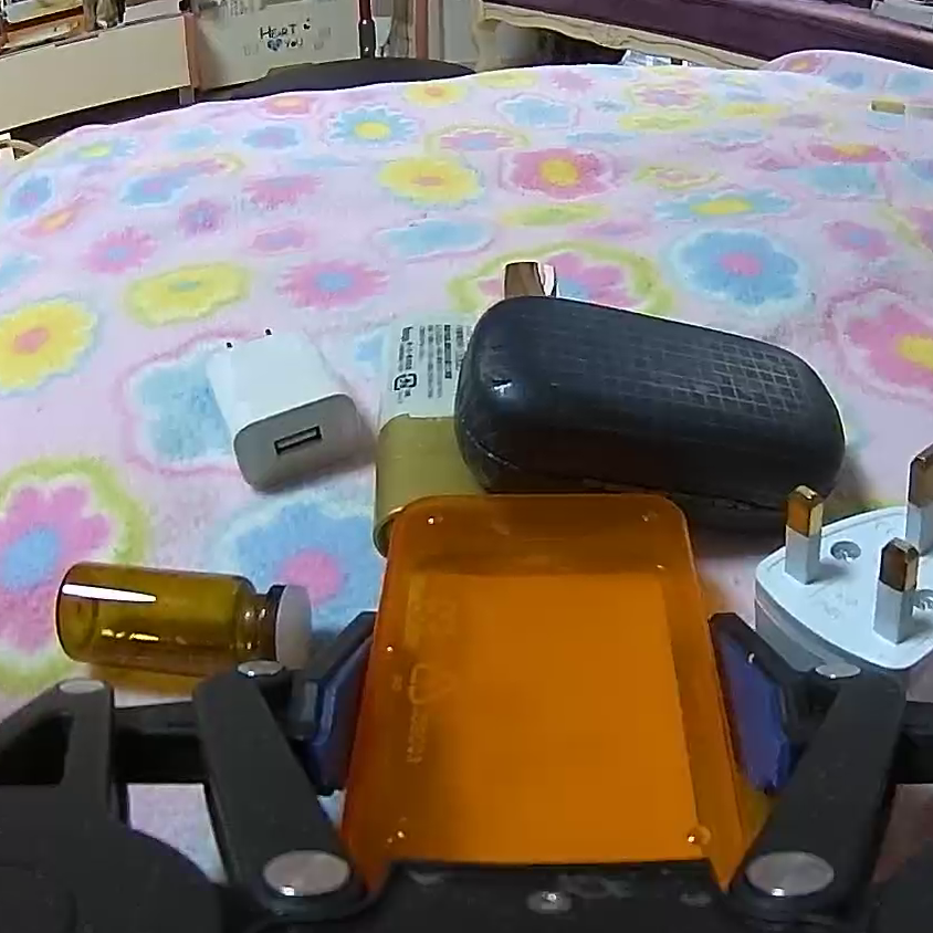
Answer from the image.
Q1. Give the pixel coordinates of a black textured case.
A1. x=645, y=398

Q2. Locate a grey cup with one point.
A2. I can't find the grey cup in this picture.

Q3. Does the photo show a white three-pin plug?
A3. Yes

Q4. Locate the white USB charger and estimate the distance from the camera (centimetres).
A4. x=290, y=407, 19.2 centimeters

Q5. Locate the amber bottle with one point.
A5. x=169, y=619

